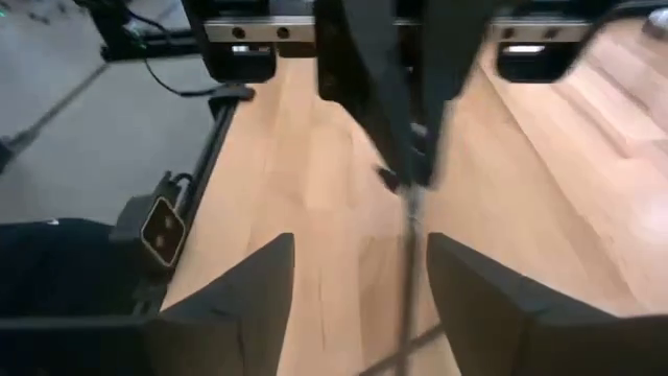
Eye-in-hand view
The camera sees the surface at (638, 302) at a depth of 8.8 in.
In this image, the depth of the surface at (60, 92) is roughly 94.3 in.
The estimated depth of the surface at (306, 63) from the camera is 20.6 in.
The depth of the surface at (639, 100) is 15.0 in.
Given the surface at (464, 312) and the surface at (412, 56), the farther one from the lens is the surface at (412, 56).
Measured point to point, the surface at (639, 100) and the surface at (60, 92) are 122.3 in apart.
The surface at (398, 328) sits 8.9 in from the camera.
